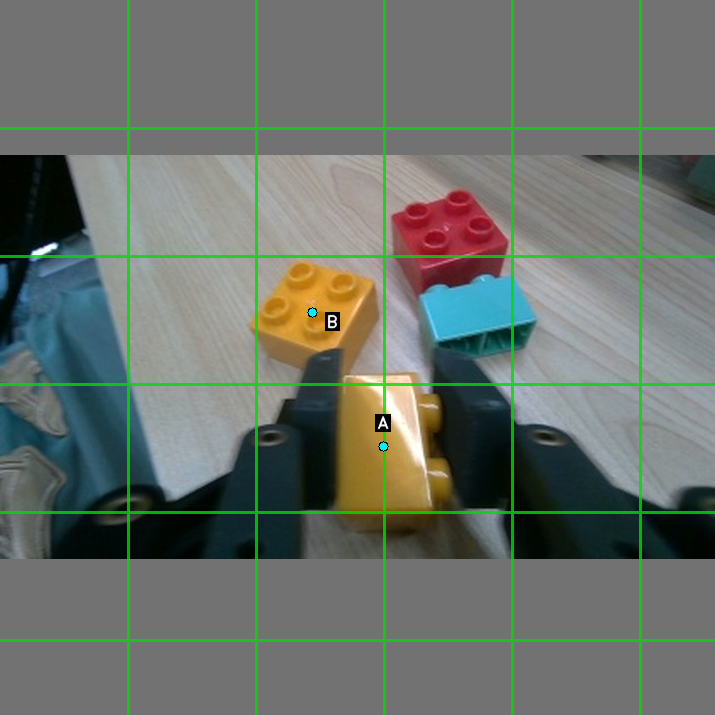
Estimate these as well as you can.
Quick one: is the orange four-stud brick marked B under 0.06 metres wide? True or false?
True.
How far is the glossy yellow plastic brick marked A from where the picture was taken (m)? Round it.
0.08
